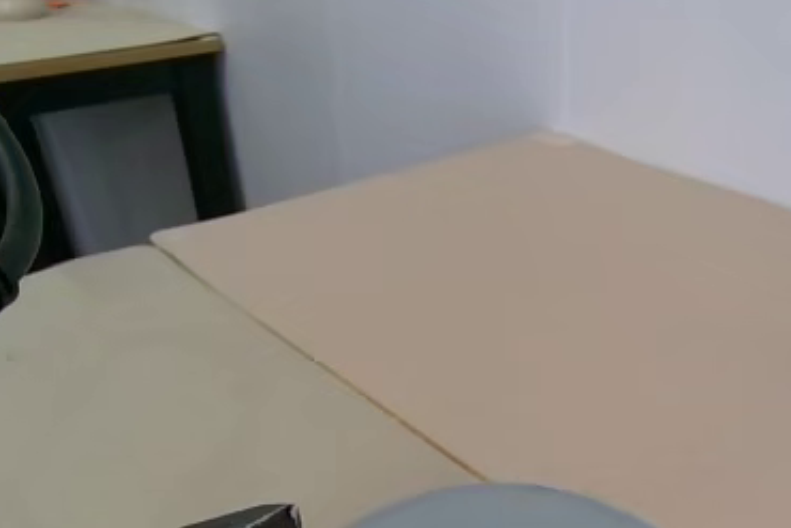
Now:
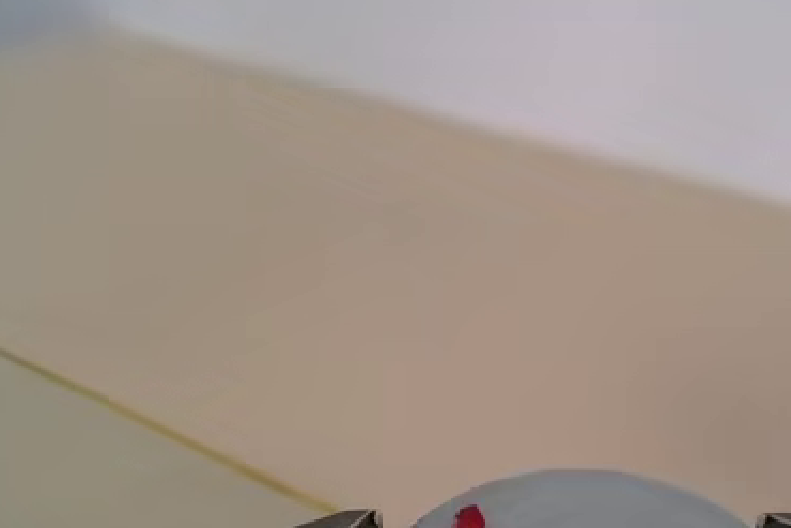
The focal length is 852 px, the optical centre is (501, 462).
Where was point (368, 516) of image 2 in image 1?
on the gripper
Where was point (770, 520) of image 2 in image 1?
on the gripper
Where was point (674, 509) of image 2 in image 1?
moved
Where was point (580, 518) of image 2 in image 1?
moved
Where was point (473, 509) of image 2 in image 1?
moved
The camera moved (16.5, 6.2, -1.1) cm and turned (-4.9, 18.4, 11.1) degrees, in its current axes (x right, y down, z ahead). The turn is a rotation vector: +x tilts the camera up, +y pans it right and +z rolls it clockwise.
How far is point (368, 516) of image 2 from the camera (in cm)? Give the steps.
Match in image 1: it moves with the camera, so can't triangulate
Depth: about 9.1 cm
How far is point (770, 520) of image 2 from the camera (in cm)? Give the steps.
Match in image 1: it moves with the camera, so can't triangulate
Depth: about 9.9 cm
